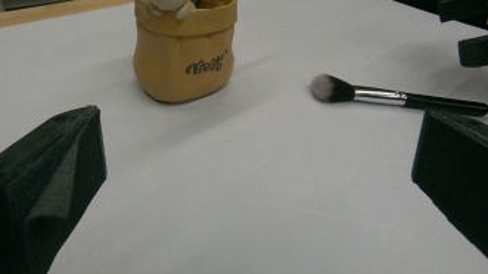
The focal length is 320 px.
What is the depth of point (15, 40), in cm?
32.4
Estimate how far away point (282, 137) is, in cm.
23.9
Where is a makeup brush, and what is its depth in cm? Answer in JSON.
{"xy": [391, 97], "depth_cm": 27.8}
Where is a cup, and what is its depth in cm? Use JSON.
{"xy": [185, 52], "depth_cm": 23.2}
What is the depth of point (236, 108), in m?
0.263
